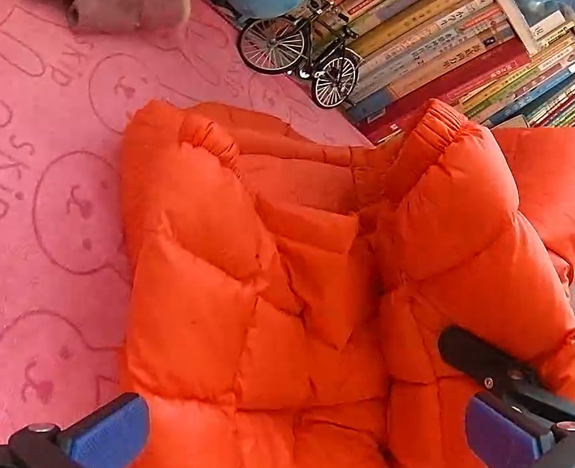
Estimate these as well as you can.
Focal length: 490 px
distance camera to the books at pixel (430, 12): 44.2 cm
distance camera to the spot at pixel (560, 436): 8.5 cm
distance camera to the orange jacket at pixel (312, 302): 23.1 cm
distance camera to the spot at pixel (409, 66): 49.8 cm
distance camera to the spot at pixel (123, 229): 25.3 cm
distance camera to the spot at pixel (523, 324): 17.8 cm
